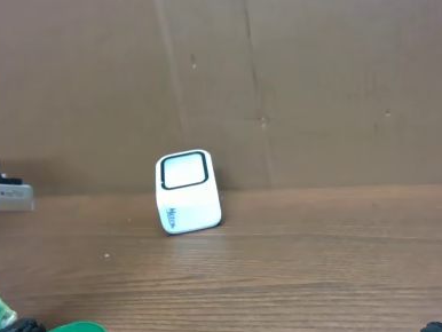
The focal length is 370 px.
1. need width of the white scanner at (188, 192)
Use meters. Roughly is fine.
0.09 m
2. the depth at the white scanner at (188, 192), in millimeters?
536 mm
